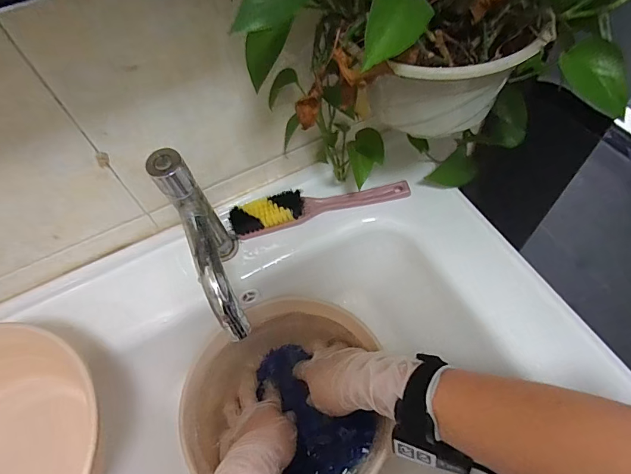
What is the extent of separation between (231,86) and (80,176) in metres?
0.175

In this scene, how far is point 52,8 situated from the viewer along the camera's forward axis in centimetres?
28.1

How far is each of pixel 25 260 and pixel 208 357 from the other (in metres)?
0.229

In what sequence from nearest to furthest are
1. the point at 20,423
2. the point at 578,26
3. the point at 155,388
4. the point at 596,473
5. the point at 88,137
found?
the point at 596,473 < the point at 578,26 < the point at 88,137 < the point at 20,423 < the point at 155,388

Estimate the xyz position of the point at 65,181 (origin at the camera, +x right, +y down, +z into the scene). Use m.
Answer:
(-0.247, -0.054, 0.387)

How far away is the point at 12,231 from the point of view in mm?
402

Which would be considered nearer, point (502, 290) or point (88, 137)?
point (88, 137)

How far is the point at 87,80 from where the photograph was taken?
327mm

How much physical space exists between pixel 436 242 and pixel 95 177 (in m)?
0.380

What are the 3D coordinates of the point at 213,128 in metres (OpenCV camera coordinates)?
(-0.110, -0.116, 0.422)

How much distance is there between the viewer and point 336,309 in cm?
48.2

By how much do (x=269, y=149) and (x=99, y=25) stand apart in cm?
21.8

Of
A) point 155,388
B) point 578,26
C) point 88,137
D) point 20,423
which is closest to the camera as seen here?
point 578,26

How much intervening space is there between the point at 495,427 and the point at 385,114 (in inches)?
10.40

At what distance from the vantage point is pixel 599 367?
380 mm

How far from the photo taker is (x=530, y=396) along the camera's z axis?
0.883 feet

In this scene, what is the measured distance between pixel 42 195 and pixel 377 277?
0.387 m

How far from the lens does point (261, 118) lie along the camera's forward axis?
0.438m

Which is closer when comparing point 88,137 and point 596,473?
point 596,473

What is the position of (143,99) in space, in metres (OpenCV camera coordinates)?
(-0.157, -0.126, 0.359)

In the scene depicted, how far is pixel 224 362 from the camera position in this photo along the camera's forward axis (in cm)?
47.3

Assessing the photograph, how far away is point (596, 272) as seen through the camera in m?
1.419

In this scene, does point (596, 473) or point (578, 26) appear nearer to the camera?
point (596, 473)
